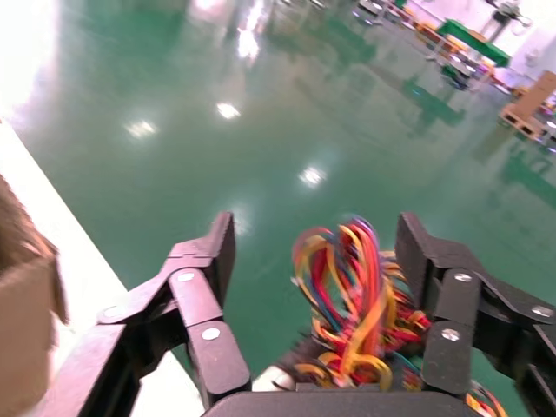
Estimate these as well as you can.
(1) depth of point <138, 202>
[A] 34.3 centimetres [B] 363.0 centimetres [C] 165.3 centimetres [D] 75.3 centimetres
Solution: C
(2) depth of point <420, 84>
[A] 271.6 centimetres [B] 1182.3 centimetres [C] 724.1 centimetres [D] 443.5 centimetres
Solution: D
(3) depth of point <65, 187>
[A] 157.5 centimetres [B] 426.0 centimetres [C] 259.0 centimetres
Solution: A
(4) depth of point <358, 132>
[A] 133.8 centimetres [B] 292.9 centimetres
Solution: B
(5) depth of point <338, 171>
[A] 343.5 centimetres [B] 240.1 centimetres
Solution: B
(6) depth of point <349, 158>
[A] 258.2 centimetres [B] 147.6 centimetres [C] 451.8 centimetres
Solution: A
